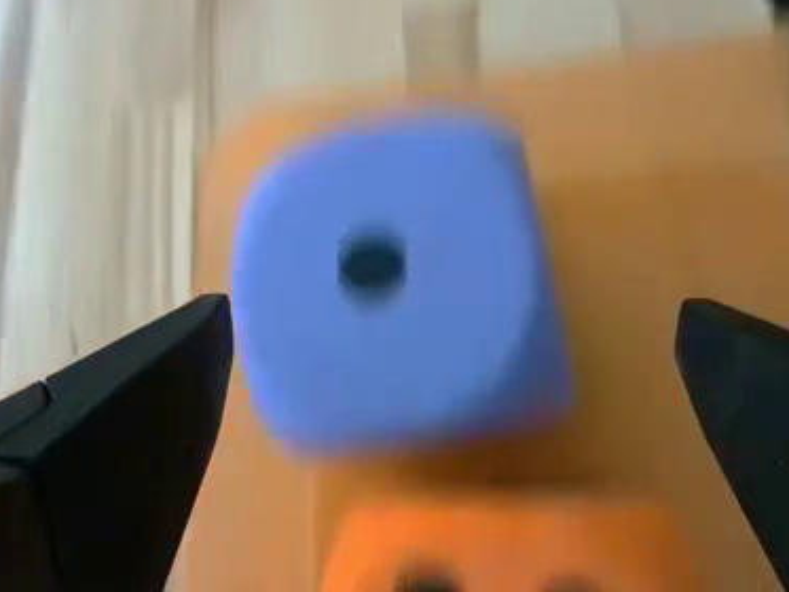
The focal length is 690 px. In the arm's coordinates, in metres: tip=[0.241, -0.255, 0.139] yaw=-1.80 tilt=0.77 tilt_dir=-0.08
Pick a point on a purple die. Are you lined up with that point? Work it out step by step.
Purple die: at (396, 280)
Spot straight below the gripper: (467, 387)
Offset right in the picture ≈ -0.015 m
Offset up in the picture ≈ 0.025 m
Picture right, in the arm's axes = (cos(yaw), sin(yaw)) = (cos(-1.80), sin(-1.80)) = (-0.227, -0.974)
Picture up, in the arm's axes = (-sin(yaw), cos(yaw)) = (0.974, -0.227)
Move = offset right · picture right + offset up · picture up = -0.015 · (-0.227, -0.974) + 0.025 · (0.974, -0.227) = (0.028, 0.009) m
New position = tip + move = (0.241, -0.255) + (0.028, 0.009) = (0.269, -0.246) m
Distance to move = √(0.028² + 0.009²) = 0.029 m
Lined up (within 0.02 m)? 0.029 ≥ 0.02, so no
